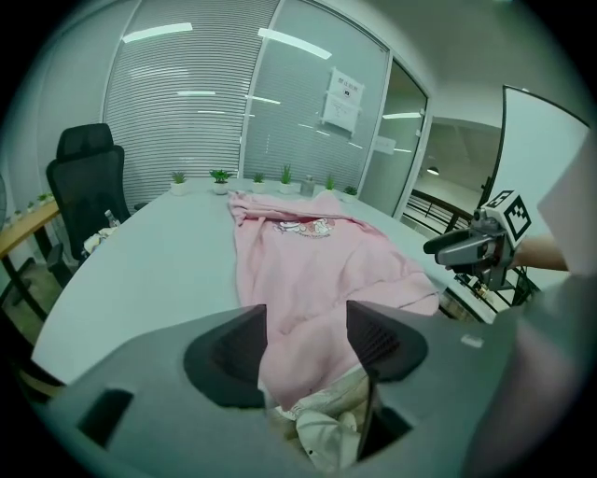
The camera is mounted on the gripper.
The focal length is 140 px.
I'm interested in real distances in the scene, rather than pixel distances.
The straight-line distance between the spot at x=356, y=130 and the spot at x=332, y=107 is 30cm.
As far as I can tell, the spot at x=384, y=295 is 17cm from the camera.
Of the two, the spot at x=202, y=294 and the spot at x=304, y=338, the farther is the spot at x=202, y=294.
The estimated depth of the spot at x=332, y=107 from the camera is 84cm.
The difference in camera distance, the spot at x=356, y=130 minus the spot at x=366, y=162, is -20cm.
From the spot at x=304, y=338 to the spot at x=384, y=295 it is 13cm.
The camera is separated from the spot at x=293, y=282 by 17cm.
